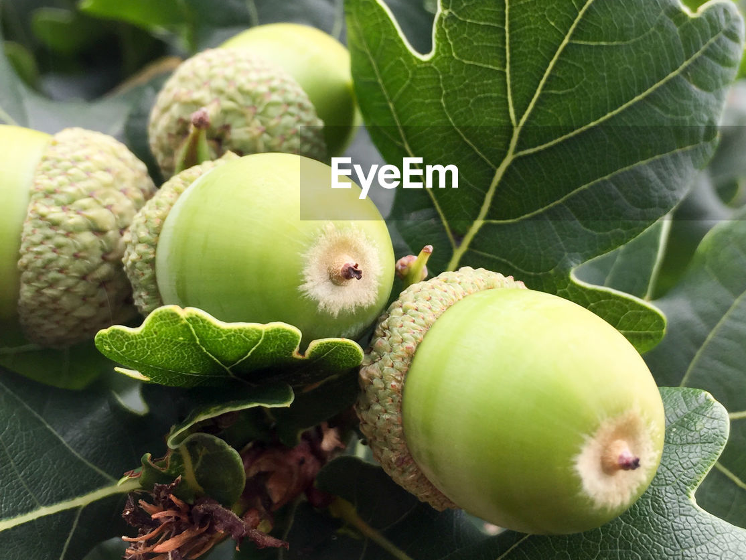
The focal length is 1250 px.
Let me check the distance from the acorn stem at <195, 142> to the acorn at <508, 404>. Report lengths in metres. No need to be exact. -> 0.04 metres
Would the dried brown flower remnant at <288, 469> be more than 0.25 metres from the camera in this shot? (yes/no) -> no
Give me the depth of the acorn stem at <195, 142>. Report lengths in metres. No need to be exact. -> 0.10 metres or so.
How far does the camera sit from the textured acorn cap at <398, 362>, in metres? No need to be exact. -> Its depth is about 0.09 metres.
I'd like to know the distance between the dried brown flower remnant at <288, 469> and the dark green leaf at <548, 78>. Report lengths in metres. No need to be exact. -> 0.04 metres
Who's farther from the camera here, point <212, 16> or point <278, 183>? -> point <212, 16>
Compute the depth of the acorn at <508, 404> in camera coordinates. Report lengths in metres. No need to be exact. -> It's 0.08 metres away.
